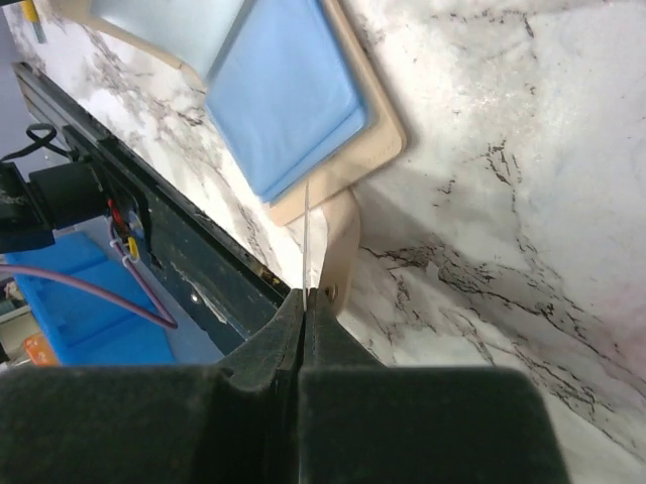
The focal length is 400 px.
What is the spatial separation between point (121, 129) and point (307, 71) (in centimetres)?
26.5

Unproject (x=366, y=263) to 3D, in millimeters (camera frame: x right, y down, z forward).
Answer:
(19, 9, 179)

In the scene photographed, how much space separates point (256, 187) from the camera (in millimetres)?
192

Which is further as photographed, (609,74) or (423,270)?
(423,270)

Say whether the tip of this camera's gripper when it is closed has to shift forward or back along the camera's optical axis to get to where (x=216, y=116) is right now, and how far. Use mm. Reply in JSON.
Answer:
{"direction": "forward", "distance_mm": 46}

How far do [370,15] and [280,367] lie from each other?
114 mm

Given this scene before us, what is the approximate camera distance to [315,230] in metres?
0.19

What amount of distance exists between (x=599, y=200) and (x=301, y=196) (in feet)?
0.37

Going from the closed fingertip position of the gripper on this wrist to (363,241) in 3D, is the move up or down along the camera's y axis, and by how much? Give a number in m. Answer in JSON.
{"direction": "up", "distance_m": 0.021}

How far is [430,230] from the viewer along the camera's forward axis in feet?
0.48

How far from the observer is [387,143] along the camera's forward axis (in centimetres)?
13.7

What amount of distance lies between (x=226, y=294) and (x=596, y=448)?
0.838 ft

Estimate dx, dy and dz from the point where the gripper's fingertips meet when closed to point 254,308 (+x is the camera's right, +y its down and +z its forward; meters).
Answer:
(-0.046, 0.027, 0.142)

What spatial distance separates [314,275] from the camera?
206 mm

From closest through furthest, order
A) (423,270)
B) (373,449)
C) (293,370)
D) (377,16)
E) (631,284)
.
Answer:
(373,449) < (293,370) < (631,284) < (377,16) < (423,270)

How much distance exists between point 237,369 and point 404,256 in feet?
0.33

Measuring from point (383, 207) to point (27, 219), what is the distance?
36.1 centimetres

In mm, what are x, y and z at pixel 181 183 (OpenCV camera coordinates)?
(-108, -46, 295)

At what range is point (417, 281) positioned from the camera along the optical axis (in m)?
0.16

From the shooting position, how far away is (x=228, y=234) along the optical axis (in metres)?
0.29

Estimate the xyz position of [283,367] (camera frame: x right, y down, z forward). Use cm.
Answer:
(-0.8, 2.4, 7.6)

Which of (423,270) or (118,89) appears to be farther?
(118,89)

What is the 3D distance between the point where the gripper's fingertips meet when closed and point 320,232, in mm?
47

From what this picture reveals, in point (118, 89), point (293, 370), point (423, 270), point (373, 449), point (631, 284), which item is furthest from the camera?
point (118, 89)

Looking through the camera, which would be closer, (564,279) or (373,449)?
(373,449)

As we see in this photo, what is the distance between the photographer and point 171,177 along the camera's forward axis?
30.4cm

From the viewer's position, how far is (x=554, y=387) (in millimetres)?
134
